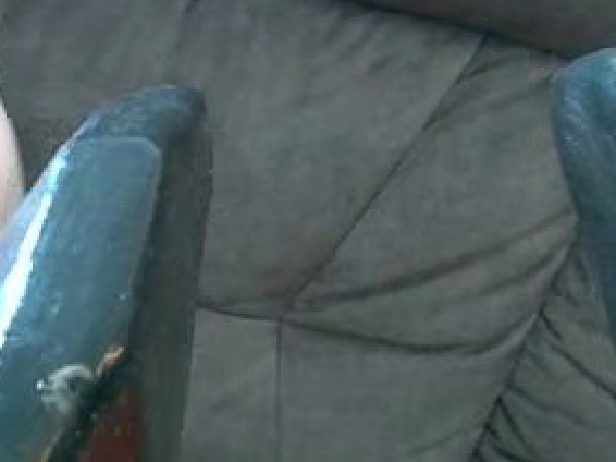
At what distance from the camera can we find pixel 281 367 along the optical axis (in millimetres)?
513

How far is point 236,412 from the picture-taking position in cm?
51.3

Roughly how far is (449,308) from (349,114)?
0.125m

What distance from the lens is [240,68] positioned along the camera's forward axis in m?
0.469

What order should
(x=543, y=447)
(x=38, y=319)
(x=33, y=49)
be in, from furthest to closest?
(x=543, y=447), (x=33, y=49), (x=38, y=319)

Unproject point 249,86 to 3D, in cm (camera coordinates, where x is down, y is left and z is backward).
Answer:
(-8.0, 3.2, -47.0)

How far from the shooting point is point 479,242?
19.82 inches

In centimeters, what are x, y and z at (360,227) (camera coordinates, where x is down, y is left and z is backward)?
(-0.4, -2.8, -49.4)

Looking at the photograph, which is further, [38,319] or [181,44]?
[181,44]

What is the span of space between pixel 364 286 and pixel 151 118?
429 mm

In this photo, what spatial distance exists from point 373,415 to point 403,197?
0.129 metres

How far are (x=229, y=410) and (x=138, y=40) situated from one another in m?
0.215

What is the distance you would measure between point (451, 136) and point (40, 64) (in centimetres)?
22.9

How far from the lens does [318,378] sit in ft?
1.697

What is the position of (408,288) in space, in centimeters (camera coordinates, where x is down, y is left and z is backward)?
(3.0, -5.5, -50.7)

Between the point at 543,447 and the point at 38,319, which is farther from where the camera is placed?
the point at 543,447

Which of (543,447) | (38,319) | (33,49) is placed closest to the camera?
(38,319)

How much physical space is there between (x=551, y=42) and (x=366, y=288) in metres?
0.170

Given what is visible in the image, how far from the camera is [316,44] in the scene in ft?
1.547

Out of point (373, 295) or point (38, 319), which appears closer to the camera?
point (38, 319)

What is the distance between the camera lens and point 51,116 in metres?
0.464

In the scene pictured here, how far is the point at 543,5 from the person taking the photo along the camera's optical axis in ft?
1.502

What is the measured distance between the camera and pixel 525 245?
508mm
